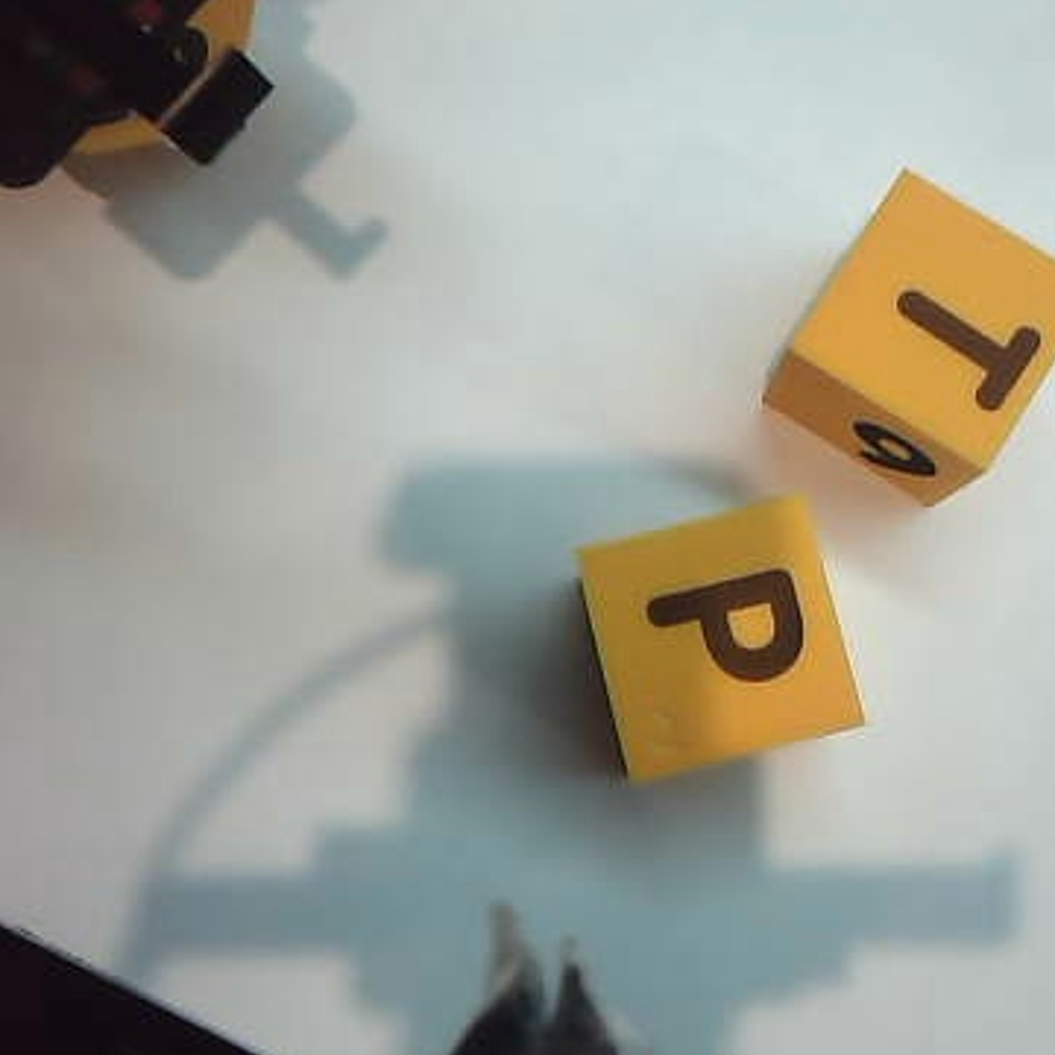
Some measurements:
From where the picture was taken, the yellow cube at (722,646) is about 10.8 inches away.
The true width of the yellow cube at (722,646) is 1.9 inches.
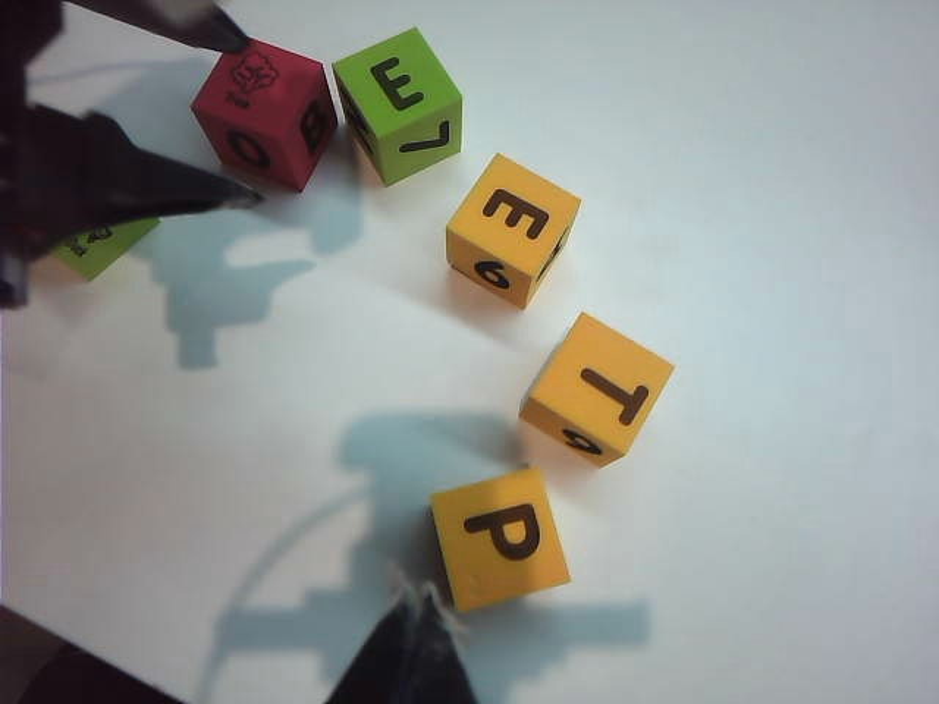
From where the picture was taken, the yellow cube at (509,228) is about 12.9 inches away.
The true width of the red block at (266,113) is 2.8 inches.
